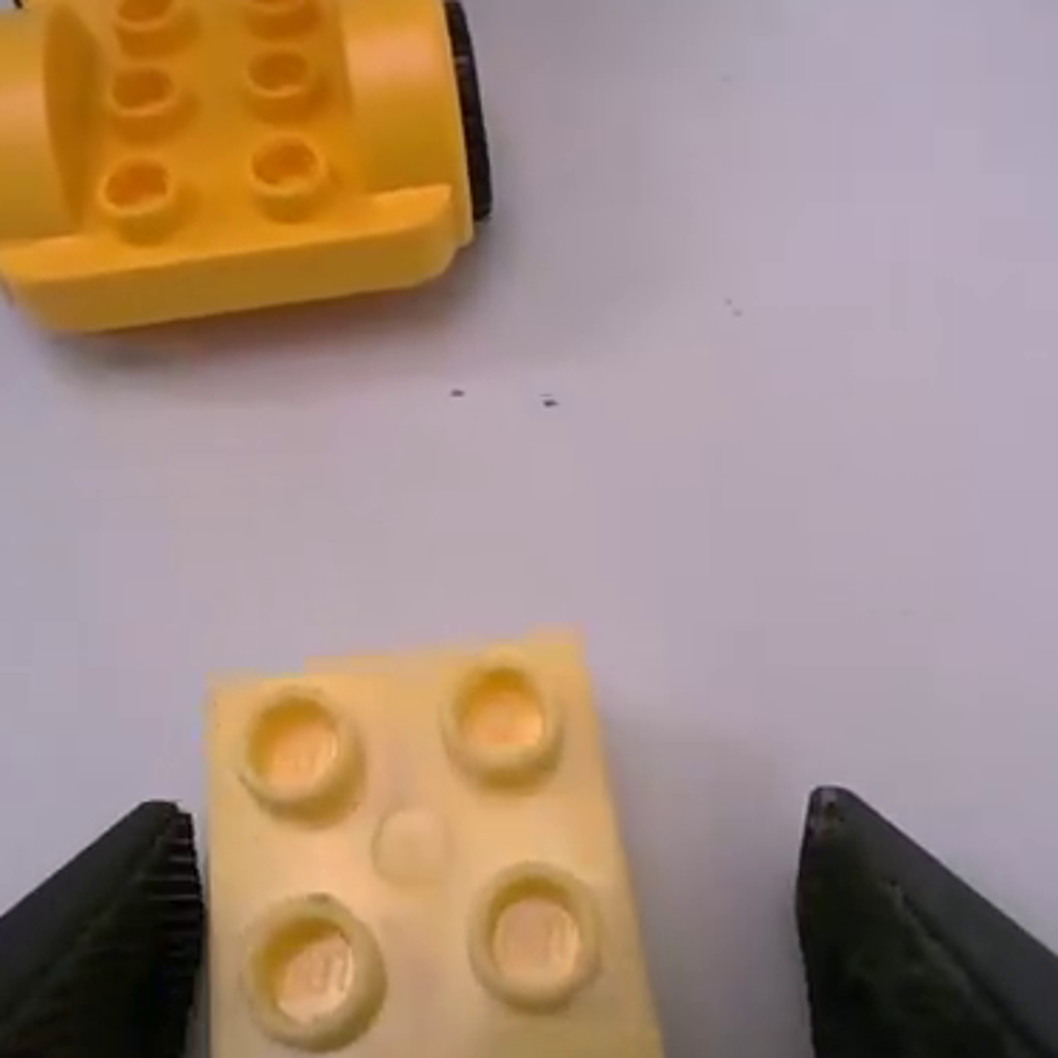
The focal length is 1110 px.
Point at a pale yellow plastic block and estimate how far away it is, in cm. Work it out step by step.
Position in the image: (423, 932)
Opposite edges: (209, 880), (626, 874)
Apparent span = sqrt((626 - 209)**2 + (880 - 874)**2) = 417 px
True span ~ 3.1 cm
Distance from the camera = focal length * true span / apparent span = 1110 * 3.1 / 417 = 8.3 cm
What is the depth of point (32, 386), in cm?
13.6
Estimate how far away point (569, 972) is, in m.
0.077
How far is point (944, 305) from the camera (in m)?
0.135
